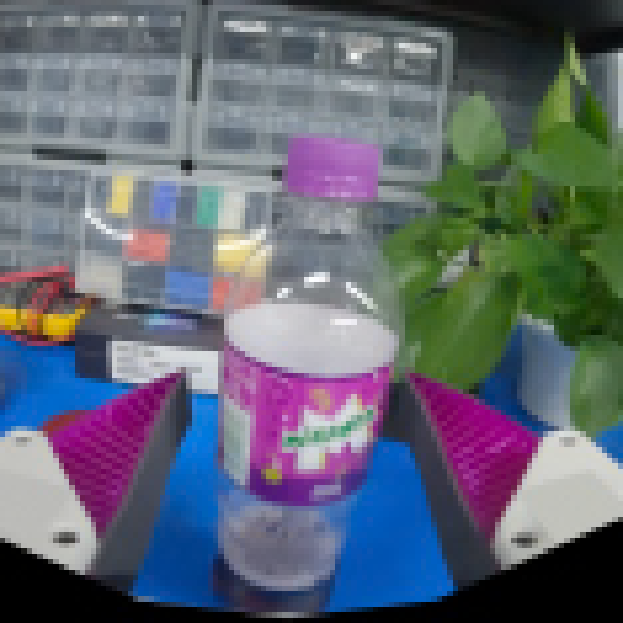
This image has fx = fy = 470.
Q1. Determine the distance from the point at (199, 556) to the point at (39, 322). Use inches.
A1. 11.8 in

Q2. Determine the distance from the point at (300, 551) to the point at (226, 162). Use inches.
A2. 15.8 in

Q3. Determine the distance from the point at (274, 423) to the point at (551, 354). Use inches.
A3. 13.6 in

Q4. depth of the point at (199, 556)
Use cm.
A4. 24.8 cm

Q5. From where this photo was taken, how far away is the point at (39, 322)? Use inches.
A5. 16.5 in

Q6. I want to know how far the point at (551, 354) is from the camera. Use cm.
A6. 39.6 cm

